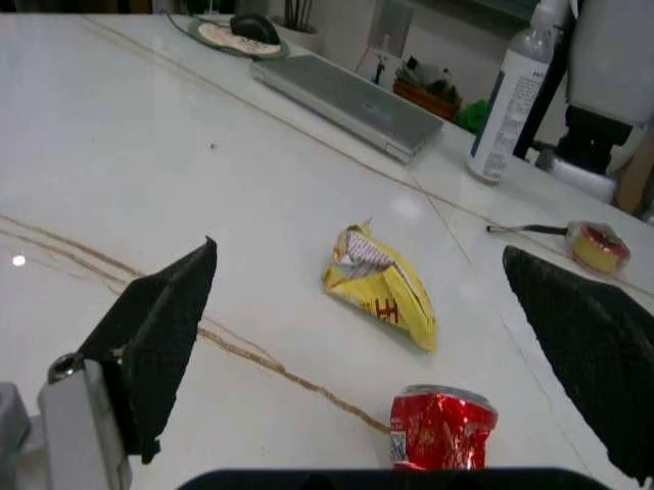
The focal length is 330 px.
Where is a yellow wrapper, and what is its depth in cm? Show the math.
Location: (366, 275)
Edges: (334, 248), (430, 304)
Span in the image = sqrt((430 - 334)**2 + (304 - 248)**2) = 111 px
Physical span ~ 8.3 cm
Distance = focal length * physical span / span in the image = 330 * 8.3 / 111 = 24.7 cm
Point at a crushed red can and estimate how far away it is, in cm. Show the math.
Location: (441, 424)
Edges: (390, 427), (494, 427)
Span in the image = 494 - 390 = 104 px
Physical span ~ 5.5 cm
Distance = focal length * physical span / span in the image = 330 * 5.5 / 104 = 17.5 cm
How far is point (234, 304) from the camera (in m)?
0.249
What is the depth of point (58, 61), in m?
0.456
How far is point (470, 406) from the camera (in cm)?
16.7
